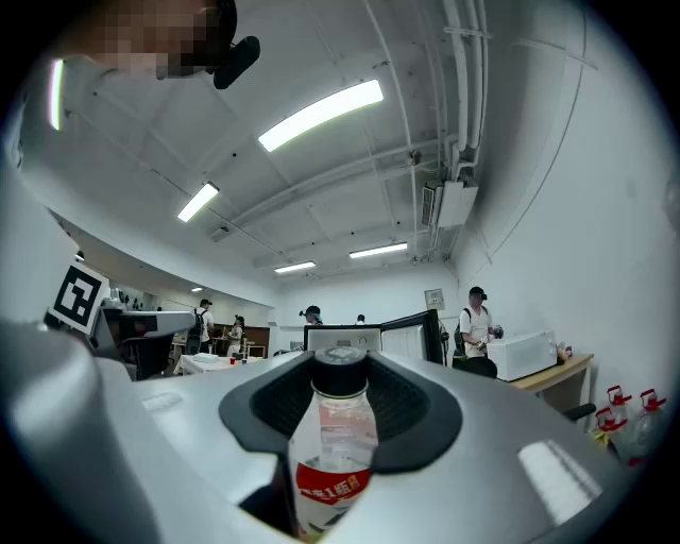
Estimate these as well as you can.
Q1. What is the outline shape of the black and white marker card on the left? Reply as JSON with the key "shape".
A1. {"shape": "square"}

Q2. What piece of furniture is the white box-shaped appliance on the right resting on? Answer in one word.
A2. Table

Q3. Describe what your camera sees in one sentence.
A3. A gripper holds a capped bottle with a red and white label in a large white-walled room with ceiling lights, where several people stand in the background.

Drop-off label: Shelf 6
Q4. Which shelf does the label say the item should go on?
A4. Shelf 6

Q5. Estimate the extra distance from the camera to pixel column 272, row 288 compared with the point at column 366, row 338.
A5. by 450 cm

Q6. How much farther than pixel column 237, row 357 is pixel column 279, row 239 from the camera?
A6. 211 cm behind.

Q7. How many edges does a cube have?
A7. 12 edges

